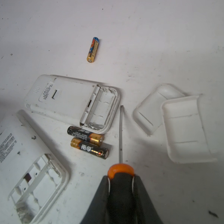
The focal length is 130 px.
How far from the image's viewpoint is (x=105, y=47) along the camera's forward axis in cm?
20.0

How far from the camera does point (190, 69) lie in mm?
142

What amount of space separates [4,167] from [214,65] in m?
0.255

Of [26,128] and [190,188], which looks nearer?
[190,188]

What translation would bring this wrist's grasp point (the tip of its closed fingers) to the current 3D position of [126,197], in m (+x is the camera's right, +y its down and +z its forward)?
(0.003, -0.001, -0.020)

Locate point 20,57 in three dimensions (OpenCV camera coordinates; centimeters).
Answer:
(-18.0, -10.2, 26.3)

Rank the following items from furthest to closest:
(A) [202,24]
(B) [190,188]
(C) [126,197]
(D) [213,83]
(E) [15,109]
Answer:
(E) [15,109], (A) [202,24], (D) [213,83], (B) [190,188], (C) [126,197]

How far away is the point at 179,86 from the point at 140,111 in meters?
0.053

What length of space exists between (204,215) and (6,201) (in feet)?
0.643

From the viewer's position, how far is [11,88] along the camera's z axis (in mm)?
229

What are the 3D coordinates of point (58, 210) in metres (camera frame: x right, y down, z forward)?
(-0.052, 0.090, 0.128)

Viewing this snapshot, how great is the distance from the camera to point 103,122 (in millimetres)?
141

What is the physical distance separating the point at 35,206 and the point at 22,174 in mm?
33

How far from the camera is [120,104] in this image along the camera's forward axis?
0.152m

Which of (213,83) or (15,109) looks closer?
(213,83)

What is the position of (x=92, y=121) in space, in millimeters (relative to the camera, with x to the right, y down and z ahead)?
(-21, 10, 145)

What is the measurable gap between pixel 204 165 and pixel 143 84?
0.099 m

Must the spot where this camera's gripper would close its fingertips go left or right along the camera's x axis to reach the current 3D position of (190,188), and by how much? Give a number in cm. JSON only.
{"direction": "right", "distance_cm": 5.9}

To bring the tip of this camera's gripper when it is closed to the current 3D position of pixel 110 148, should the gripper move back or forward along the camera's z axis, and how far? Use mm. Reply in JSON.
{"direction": "forward", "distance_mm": 41}

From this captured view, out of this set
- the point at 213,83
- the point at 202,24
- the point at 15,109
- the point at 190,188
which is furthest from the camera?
the point at 15,109

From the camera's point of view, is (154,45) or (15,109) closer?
(154,45)

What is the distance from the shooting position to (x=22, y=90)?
0.716ft

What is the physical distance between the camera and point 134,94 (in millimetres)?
151

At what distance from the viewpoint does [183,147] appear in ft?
0.369

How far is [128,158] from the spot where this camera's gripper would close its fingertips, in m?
0.033

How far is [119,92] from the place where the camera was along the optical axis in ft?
0.520

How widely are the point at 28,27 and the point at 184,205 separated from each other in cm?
41.7
